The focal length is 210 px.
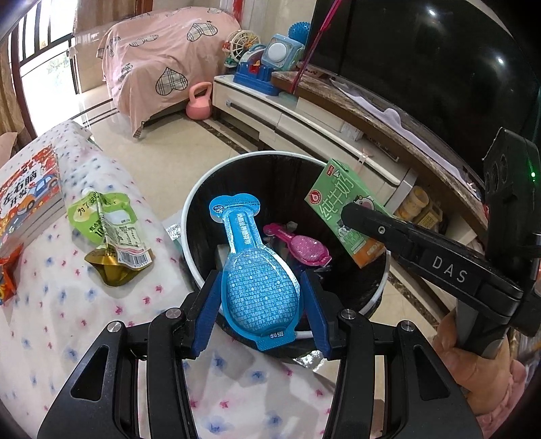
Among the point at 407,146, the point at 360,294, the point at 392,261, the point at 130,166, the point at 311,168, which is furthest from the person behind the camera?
the point at 130,166

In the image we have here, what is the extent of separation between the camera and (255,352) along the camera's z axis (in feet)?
0.451

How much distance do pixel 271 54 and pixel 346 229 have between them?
1.152 meters

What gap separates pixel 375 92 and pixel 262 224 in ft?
2.710

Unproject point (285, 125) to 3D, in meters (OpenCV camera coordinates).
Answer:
(0.116, -0.437, 0.871)

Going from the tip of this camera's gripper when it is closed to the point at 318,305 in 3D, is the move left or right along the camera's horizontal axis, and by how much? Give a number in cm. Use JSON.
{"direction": "right", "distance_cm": 2.6}

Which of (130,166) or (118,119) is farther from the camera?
(118,119)

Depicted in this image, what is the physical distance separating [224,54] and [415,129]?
3.801 ft

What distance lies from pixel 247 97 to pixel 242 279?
3.525 feet

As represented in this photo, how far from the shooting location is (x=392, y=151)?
60.8 cm

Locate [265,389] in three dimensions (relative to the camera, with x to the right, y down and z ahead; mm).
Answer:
(5, 127, 121)

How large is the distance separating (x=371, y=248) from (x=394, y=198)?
0.701 meters

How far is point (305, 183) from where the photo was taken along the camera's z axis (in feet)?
0.868

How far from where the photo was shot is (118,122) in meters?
1.201

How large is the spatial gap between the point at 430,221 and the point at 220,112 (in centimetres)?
132.3

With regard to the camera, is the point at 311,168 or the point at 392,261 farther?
the point at 392,261

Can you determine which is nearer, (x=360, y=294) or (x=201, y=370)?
(x=201, y=370)

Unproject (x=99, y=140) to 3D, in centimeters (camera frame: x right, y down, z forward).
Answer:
(-114.1, -58.2, 107.1)

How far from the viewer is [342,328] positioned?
72mm

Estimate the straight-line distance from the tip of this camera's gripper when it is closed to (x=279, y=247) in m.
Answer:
0.175

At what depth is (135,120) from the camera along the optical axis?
963mm

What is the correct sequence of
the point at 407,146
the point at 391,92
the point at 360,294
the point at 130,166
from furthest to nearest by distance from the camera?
the point at 130,166 → the point at 391,92 → the point at 407,146 → the point at 360,294

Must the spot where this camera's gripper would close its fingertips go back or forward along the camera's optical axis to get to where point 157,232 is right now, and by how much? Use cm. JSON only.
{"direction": "forward", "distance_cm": 6.2}

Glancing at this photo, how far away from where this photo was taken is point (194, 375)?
0.120 metres

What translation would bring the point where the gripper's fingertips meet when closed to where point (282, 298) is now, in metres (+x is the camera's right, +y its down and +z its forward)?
(0.012, 0.006, -0.024)

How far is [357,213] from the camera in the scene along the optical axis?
0.136m

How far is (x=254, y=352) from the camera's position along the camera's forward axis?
0.137m
